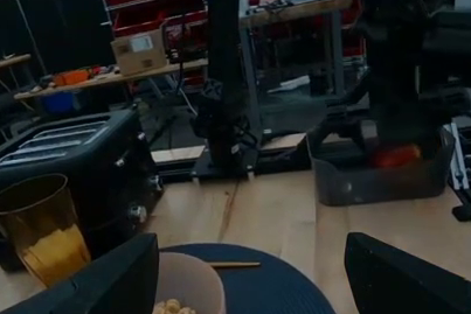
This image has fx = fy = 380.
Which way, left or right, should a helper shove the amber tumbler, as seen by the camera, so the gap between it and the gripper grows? Left
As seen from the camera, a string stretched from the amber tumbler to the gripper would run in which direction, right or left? Right
